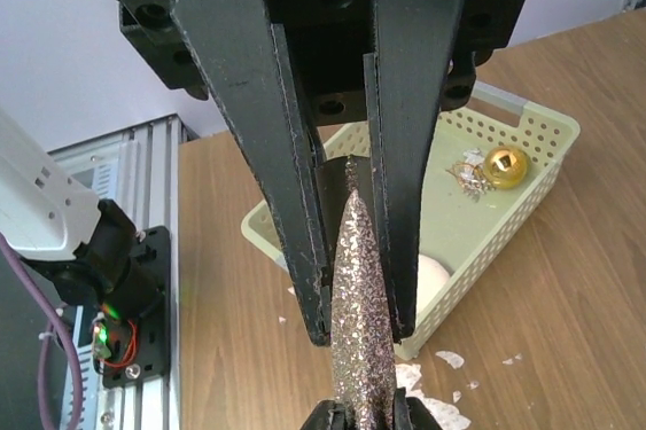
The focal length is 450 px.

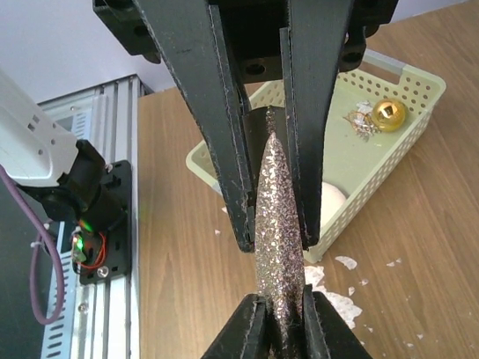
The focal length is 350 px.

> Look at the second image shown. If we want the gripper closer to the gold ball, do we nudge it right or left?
right
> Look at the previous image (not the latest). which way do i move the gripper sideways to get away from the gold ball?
left
